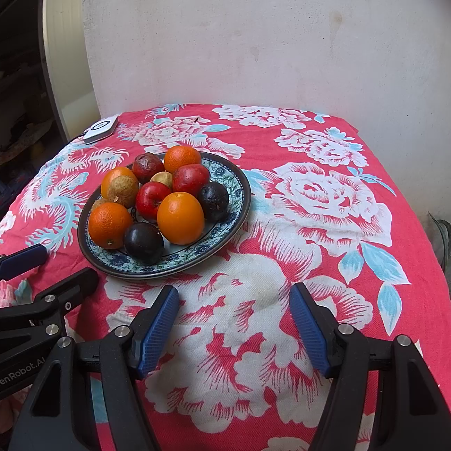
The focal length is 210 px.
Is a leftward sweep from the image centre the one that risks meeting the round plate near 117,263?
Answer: yes
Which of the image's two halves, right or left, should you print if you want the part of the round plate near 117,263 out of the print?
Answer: right
